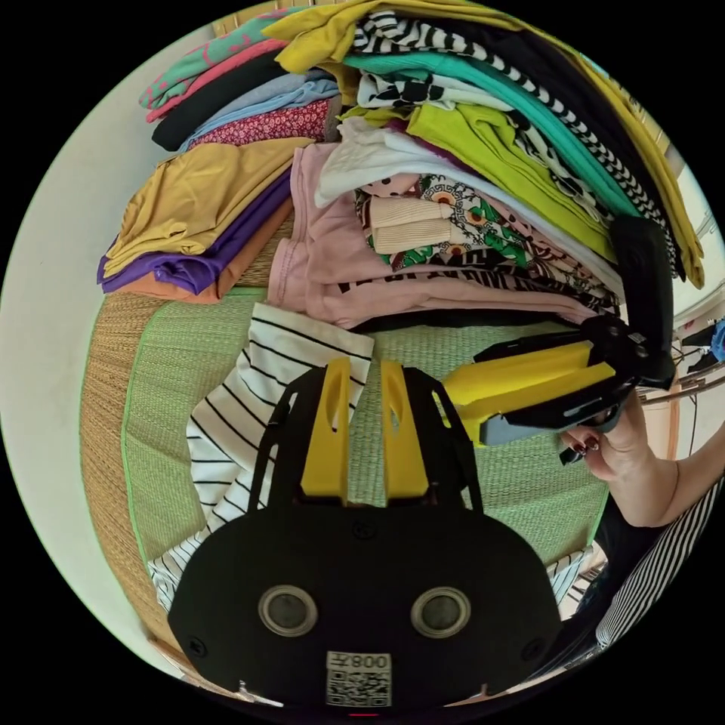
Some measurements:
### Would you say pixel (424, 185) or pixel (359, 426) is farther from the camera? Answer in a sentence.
That's pixel (359, 426).

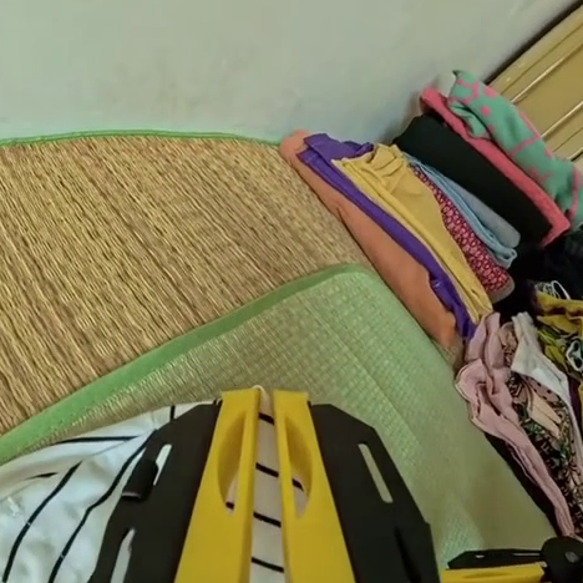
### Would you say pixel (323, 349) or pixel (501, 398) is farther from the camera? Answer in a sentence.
That's pixel (501, 398).

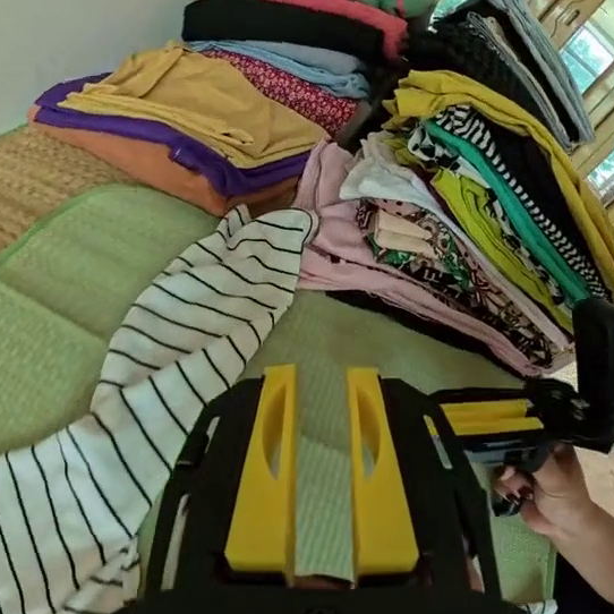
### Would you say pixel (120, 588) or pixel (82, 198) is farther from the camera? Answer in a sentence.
That's pixel (82, 198).

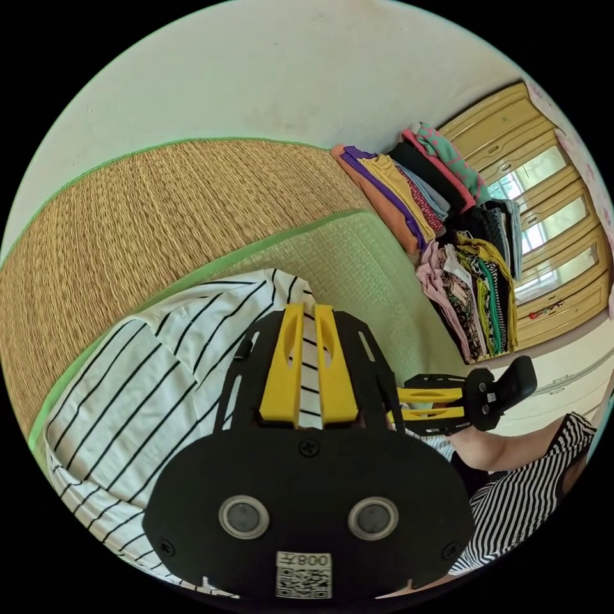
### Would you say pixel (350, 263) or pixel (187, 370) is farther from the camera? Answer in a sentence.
That's pixel (350, 263).

